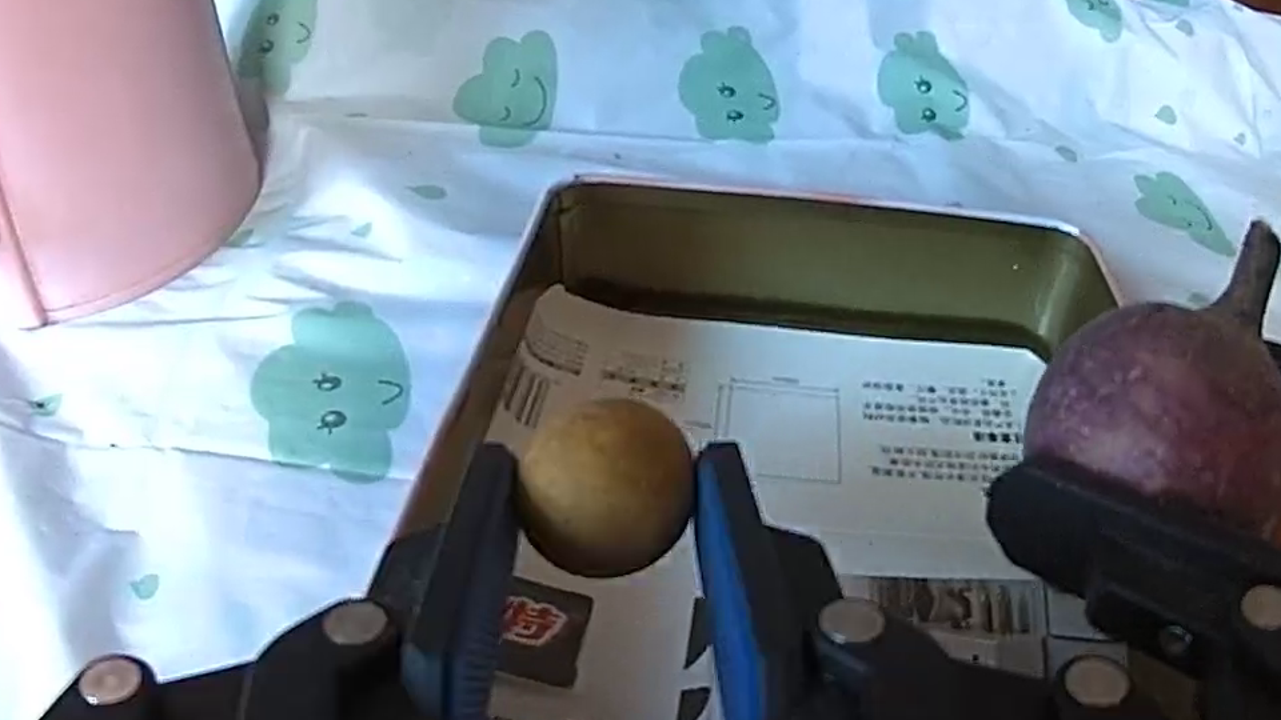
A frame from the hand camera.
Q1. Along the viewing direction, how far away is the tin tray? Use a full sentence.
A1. The distance from the camera to the tin tray is 21.0 centimetres.

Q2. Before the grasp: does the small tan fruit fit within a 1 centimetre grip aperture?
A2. no

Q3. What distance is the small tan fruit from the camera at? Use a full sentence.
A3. The small tan fruit is at a depth of 10.5 centimetres.

